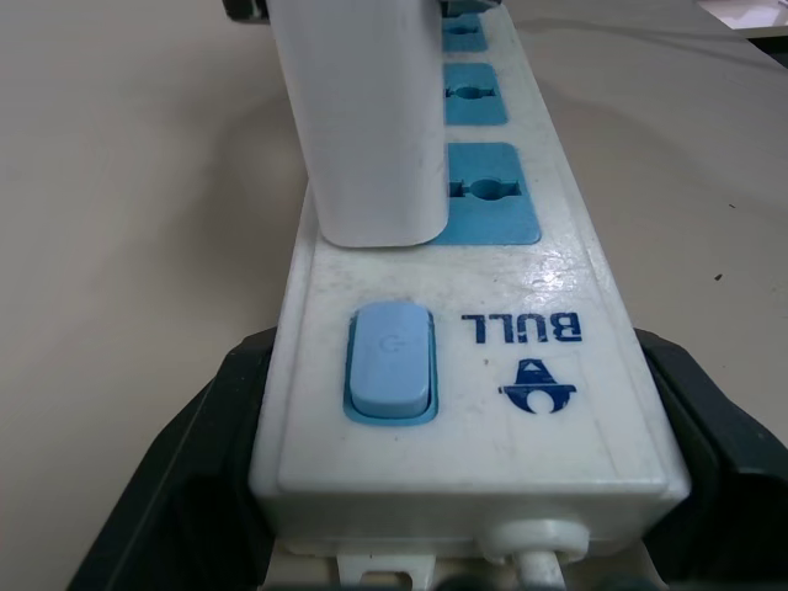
I'd like the distance from the camera to the rounded blue switch. Report lengths in mm. Answer in JSON.
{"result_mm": 66}
In the real world, how wide is the rounded blue switch, in mm? Answer in JSON.
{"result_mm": 12}
